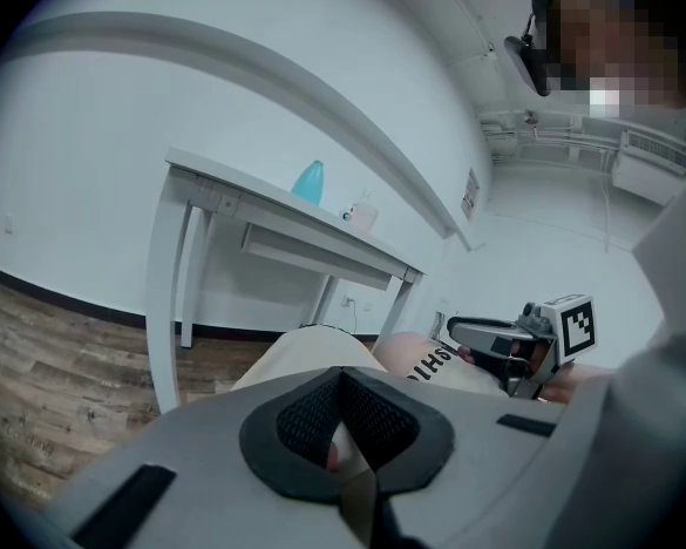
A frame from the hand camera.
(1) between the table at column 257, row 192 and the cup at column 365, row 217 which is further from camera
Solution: the cup
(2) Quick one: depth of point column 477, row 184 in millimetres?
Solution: 1765 millimetres
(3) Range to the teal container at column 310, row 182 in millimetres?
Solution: 404 millimetres
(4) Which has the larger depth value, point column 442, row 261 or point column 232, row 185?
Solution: point column 442, row 261
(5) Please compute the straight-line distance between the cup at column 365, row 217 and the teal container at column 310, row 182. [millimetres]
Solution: 199 millimetres
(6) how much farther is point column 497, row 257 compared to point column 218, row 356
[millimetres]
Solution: 1147 millimetres
